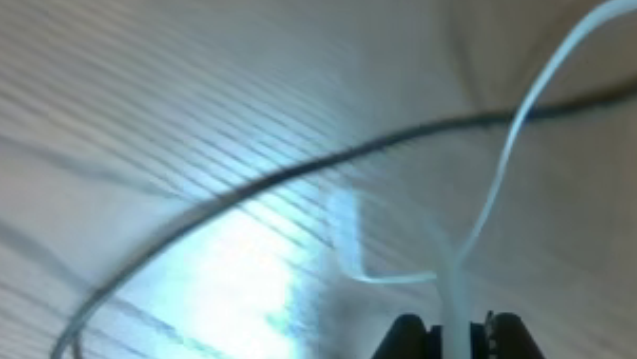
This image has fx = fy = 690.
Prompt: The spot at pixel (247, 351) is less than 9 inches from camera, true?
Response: no

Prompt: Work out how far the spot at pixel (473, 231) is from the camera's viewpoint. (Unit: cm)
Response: 34.2 centimeters

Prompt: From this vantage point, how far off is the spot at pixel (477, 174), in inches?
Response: 13.1 inches

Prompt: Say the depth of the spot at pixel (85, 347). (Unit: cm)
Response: 38.3 centimeters

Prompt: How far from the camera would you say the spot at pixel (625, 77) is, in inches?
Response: 12.2 inches

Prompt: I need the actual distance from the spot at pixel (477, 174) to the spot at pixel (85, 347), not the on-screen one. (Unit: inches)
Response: 8.5 inches

